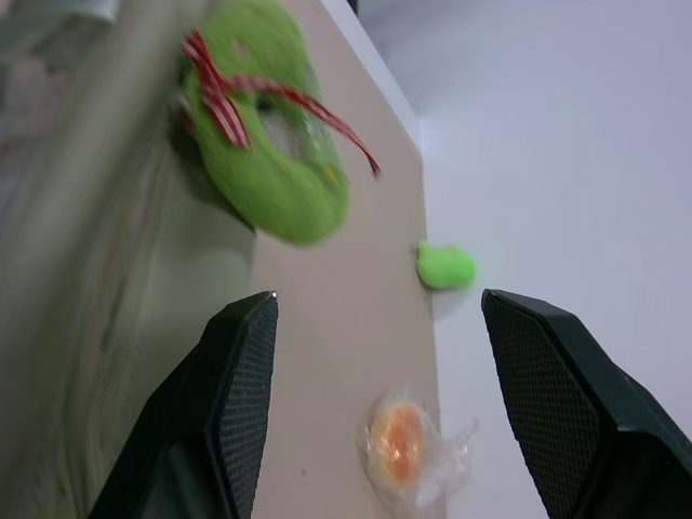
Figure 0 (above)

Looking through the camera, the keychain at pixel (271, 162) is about 137 mm away.
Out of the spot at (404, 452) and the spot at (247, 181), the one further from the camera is the spot at (404, 452).
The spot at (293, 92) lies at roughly 149 mm from the camera.
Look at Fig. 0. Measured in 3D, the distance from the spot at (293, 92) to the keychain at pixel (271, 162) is 31 mm.
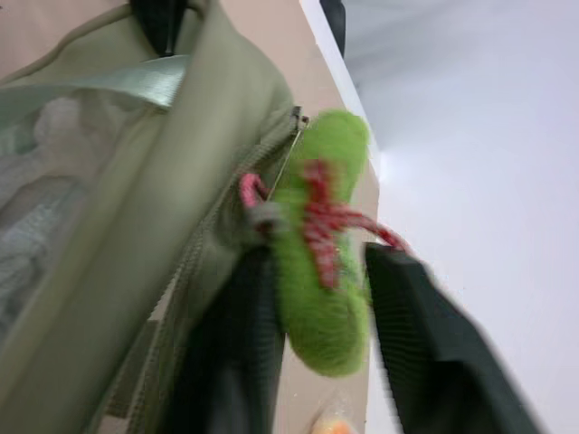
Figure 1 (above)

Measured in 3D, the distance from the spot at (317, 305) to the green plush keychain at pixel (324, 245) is 14 mm.
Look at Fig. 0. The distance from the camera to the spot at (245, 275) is 145 mm.
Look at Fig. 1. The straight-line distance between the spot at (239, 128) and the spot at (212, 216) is 25 mm.
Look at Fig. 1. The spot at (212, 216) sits 84 mm from the camera.
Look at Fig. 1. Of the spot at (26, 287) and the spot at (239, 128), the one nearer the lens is the spot at (239, 128).
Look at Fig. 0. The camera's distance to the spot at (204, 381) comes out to 67 mm.
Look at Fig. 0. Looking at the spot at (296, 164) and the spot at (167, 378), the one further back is the spot at (296, 164).
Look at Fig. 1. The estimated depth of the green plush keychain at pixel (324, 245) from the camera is 86 mm.
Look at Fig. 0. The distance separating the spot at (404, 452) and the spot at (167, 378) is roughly 407 mm.
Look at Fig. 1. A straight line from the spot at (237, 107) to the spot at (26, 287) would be 98 mm long.
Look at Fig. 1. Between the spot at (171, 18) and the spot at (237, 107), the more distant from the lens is the spot at (171, 18).
